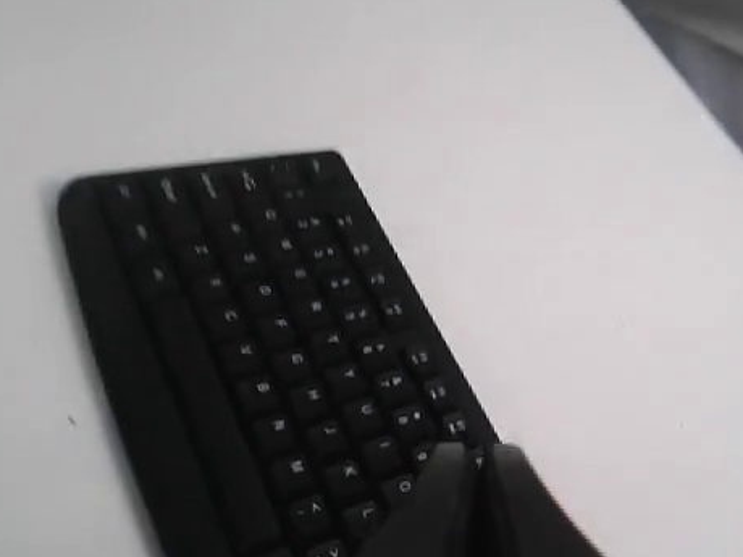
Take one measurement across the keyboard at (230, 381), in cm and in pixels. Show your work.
Real span ≈ 14.8 cm
Endpoints: (118, 427), (424, 304)
Span in pixels = sqrt((424 - 118)^2 + (427 - 304)^2) = 330 px
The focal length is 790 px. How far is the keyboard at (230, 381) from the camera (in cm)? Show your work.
Depth = focal length * real span / span in pixels = 790 * 14.8 / 330 = 35.4 cm
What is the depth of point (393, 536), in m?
0.087
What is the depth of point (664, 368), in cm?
46.2
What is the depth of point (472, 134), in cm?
52.1
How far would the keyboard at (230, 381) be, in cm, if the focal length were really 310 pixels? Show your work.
Depth = focal length * real span / span in pixels = 310 * 14.8 / 330 = 13.9 cm
